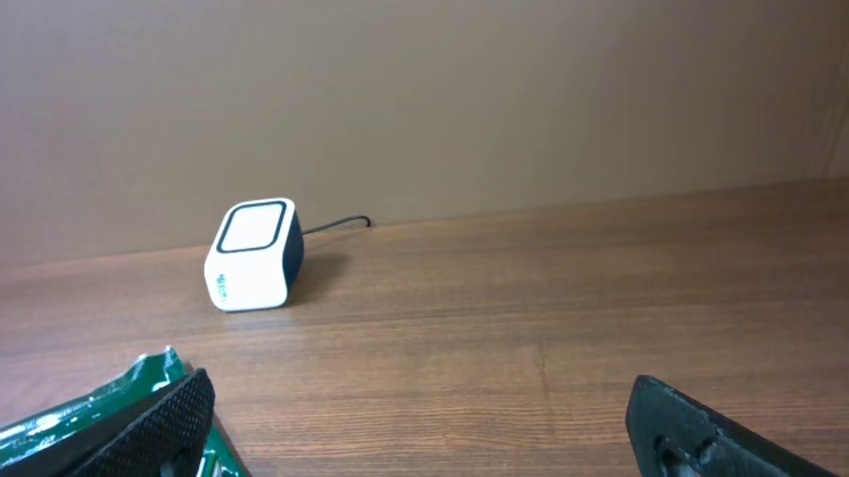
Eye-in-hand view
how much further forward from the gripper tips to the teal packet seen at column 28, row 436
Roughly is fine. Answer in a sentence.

For the fingertips to be even with the teal packet seen at column 28, row 436, the arm must advance 0.16 metres.

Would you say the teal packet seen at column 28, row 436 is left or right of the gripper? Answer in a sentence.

To center on the teal packet seen at column 28, row 436, the arm must translate left.

